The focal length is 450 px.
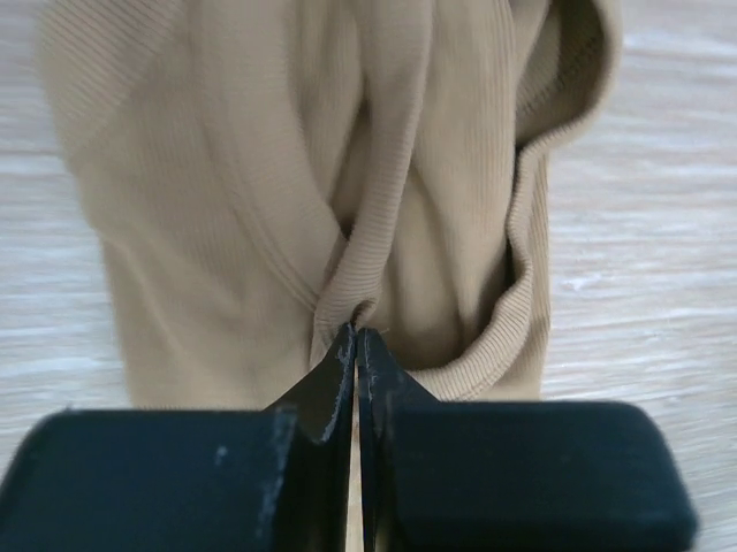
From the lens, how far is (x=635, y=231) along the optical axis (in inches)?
7.19

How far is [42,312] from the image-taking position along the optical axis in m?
0.140

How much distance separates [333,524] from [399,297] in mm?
108

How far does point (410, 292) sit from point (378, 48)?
81 millimetres

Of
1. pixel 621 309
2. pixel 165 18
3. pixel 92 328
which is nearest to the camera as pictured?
pixel 165 18

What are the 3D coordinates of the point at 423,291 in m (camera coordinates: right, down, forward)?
(0.020, 0.005, 0.166)

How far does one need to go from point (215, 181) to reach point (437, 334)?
0.313 ft

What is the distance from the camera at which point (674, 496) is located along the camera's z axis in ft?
0.099

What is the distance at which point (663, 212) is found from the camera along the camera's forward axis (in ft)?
0.599

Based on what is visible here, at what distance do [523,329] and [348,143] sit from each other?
100mm

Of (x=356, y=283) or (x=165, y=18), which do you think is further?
(x=356, y=283)

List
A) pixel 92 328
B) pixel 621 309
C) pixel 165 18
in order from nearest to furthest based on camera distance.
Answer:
pixel 165 18 < pixel 92 328 < pixel 621 309

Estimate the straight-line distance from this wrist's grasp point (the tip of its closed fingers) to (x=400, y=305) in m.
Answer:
0.025

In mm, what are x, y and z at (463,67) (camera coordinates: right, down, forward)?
(29, -65, 139)

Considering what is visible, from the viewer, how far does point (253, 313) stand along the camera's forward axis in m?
0.158

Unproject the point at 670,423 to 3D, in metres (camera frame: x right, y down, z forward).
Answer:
(0.155, 0.075, 0.231)

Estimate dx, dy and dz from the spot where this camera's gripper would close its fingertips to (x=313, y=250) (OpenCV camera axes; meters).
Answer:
(-0.015, -0.028, 0.004)

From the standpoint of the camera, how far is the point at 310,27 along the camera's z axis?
0.440ft

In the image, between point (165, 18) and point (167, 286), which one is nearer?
point (165, 18)

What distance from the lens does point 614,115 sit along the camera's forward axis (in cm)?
16.2

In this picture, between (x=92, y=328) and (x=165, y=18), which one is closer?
(x=165, y=18)

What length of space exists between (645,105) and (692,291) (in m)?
0.091

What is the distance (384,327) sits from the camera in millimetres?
171

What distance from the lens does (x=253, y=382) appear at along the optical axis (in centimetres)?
16.8

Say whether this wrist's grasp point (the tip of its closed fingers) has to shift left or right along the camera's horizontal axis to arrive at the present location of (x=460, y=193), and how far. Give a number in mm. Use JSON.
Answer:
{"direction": "right", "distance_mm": 34}

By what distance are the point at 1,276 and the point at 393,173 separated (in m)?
0.123

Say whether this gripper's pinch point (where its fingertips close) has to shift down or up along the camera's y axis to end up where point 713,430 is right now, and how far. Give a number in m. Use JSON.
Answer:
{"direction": "down", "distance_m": 0.064}
